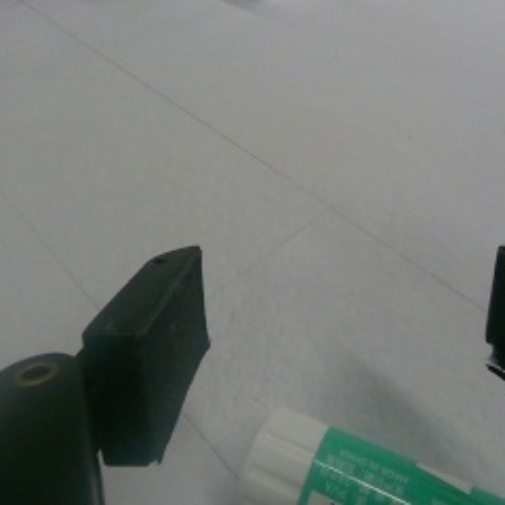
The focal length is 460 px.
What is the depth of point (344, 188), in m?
0.20
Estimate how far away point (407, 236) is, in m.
0.18
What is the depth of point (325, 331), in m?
0.15
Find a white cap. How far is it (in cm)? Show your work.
Location: (289, 436)
Edge pixels: (251, 449), (307, 473)
Span in pixels = √((307 - 251)² + (473 - 449)²) = 61 px
Real span ≈ 1.4 cm
Distance from the camera = focal length × real span / span in pixels = 460 × 1.4 / 61 = 10.6 cm
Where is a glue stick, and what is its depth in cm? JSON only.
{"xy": [312, 466], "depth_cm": 10.3}
